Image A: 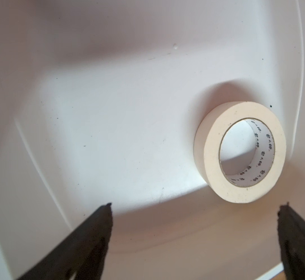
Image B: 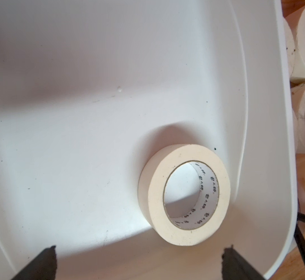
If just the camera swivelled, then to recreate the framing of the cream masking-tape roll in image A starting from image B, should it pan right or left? left
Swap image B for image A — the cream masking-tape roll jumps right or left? right
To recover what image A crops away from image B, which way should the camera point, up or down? up
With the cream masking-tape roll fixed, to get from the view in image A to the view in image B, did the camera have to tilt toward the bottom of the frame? no
